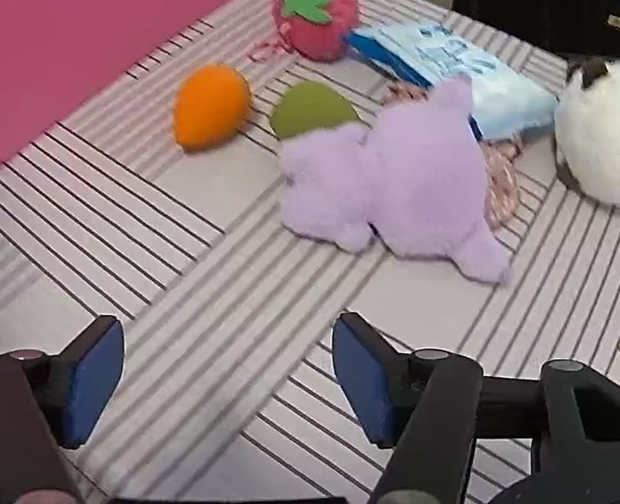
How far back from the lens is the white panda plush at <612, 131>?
10.9 inches
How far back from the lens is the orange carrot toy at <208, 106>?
12.1 inches
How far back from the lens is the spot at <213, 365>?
9.9 inches
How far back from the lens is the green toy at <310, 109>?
11.8 inches
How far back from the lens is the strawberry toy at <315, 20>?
13.8 inches
